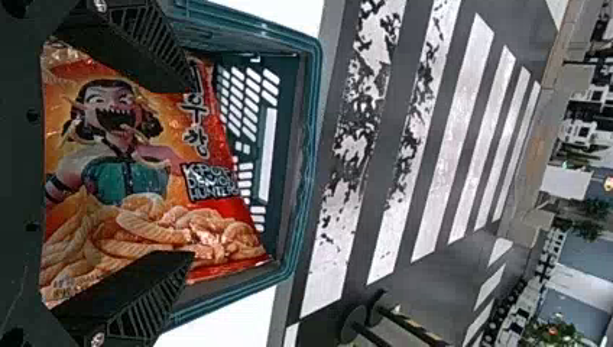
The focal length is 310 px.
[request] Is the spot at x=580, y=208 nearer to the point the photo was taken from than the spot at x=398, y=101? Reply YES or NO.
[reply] NO
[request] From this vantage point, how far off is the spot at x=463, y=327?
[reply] 5.72m
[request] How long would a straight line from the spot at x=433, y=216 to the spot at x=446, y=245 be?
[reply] 0.80m
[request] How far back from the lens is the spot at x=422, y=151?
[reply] 2.51m
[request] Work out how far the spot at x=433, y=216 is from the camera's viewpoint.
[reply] 3.06m
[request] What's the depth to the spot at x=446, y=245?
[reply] 3.63m
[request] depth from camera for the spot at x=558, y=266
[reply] 11.84m
